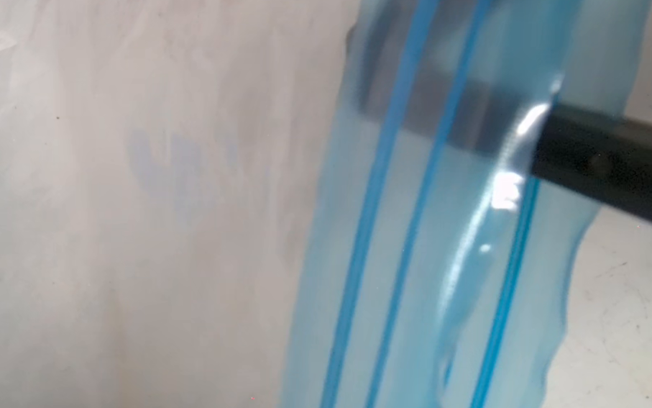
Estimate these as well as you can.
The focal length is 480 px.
- pixel (582,403) camera distance: 0.173 meters
- farther from viewpoint pixel (144,103) vs pixel (39,253): pixel (144,103)
- pixel (223,253) depth estimate: 0.191 meters
- est. distance pixel (246,226) to pixel (223,253): 0.014 meters
- pixel (54,168) camera depth: 0.205 meters
- depth of pixel (246,226): 0.197 meters
- depth of pixel (291,126): 0.220 meters
